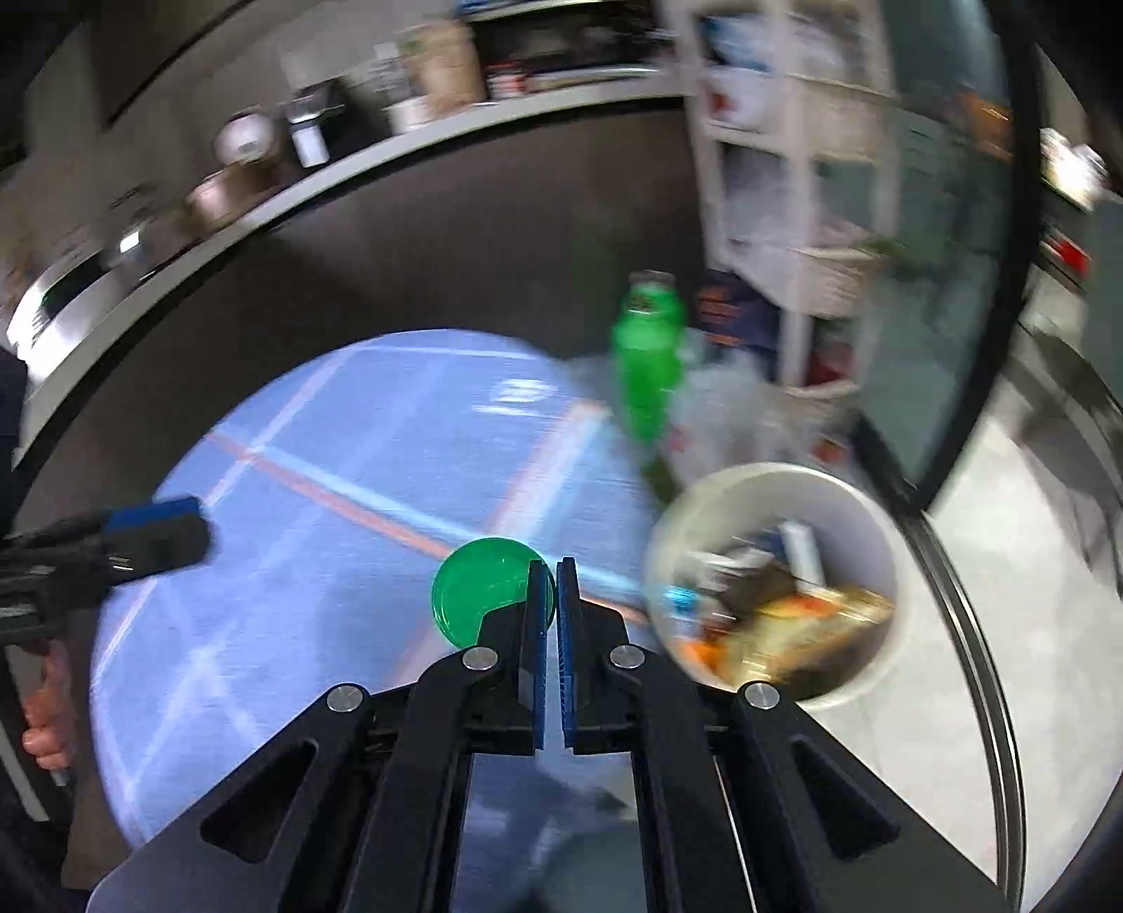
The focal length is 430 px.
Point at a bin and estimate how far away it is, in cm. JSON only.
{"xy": [871, 520], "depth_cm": 27.3}
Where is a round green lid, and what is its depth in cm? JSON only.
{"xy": [481, 590], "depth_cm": 12.7}
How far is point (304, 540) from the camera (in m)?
0.27
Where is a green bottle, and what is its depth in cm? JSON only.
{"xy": [646, 359], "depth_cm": 81.5}
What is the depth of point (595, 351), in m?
1.25
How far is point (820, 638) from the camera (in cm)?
26.3
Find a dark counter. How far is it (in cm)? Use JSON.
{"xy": [422, 232], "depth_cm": 92.7}
